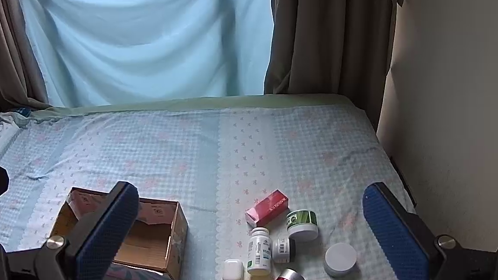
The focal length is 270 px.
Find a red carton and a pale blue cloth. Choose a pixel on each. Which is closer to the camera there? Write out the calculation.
Red carton: pixel (274, 205), depth: about 60.5 cm
Pale blue cloth: pixel (178, 21), depth: about 108.5 cm
Depths: 60.5 < 108.5
Closer to the camera: red carton
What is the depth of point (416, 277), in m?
0.064
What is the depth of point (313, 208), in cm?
62.4
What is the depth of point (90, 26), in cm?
106.3
